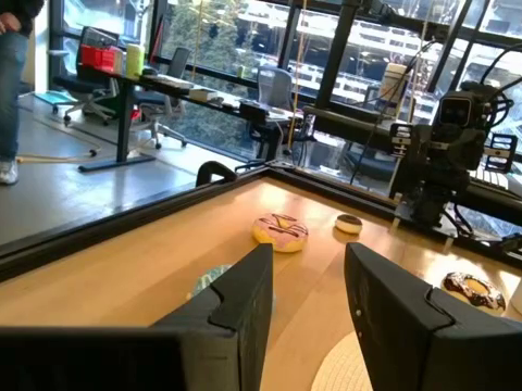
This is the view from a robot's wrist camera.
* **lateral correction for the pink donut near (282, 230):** Left: 0.7 centimeters.
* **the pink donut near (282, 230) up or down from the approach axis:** Down.
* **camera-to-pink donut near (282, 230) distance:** 50.7 centimeters.
